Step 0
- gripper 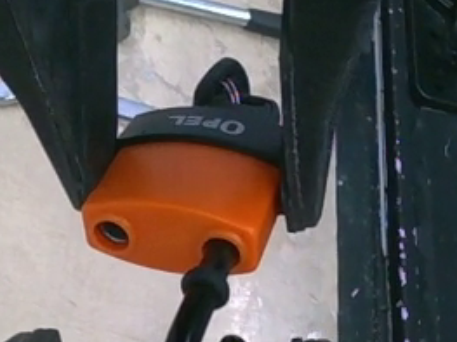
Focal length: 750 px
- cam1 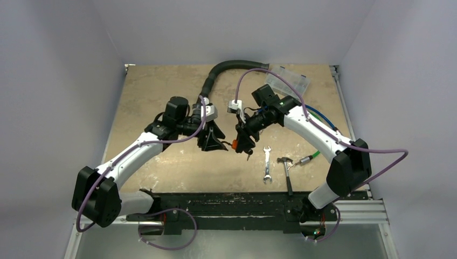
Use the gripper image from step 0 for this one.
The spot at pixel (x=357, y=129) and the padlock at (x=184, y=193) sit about 288mm from each other.
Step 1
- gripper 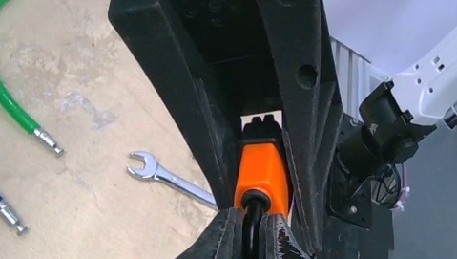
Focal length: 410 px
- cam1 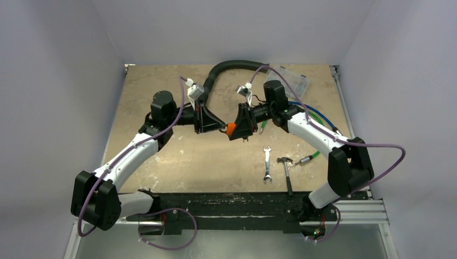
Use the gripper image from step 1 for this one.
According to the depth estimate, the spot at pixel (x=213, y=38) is 177mm from the camera.
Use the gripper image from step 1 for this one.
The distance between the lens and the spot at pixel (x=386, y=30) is 751mm.
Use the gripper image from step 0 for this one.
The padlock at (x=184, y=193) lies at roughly 169mm from the camera.
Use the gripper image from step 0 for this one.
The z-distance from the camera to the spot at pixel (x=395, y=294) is 397mm.
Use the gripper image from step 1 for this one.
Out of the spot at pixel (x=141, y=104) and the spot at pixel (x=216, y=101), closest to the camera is the spot at pixel (x=216, y=101).
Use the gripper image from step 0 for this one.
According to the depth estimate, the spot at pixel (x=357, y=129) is 443mm from the camera.
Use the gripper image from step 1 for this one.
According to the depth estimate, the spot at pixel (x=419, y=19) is 717mm from the camera.
